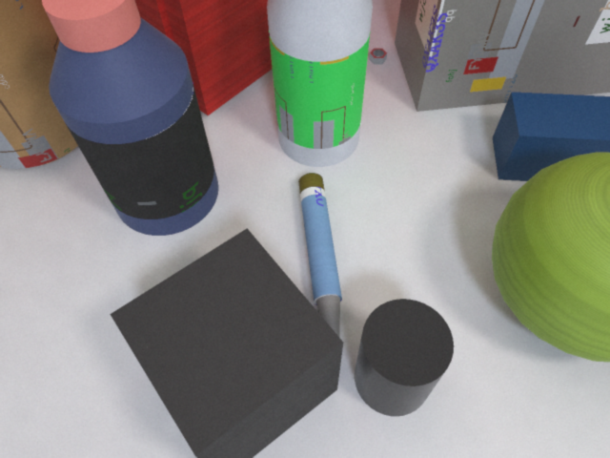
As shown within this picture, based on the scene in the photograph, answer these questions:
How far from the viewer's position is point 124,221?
263mm

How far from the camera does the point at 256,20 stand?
287 mm

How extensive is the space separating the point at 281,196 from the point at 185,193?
0.054 metres

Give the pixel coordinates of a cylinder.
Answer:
[401,356]

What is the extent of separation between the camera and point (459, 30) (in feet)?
0.849

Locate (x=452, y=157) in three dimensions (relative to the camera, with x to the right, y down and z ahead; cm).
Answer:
(8.2, -3.9, 28.5)

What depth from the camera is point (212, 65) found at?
0.919ft

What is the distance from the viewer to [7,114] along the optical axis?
24.9 centimetres

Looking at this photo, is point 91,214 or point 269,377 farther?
point 91,214

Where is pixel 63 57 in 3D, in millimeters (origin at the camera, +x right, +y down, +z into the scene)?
(-89, -63, 189)

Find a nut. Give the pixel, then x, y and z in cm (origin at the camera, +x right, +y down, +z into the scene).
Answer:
[376,55], at (4.6, -11.1, 33.2)

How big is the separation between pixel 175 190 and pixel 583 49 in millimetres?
228

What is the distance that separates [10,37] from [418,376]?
220mm

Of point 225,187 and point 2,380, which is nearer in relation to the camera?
point 2,380

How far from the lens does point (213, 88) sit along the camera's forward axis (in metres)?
0.291

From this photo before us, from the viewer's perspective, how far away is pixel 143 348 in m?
0.170

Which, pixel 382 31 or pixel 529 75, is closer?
pixel 529 75

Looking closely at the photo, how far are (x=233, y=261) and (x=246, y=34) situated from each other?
15.6 cm

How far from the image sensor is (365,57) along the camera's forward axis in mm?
239
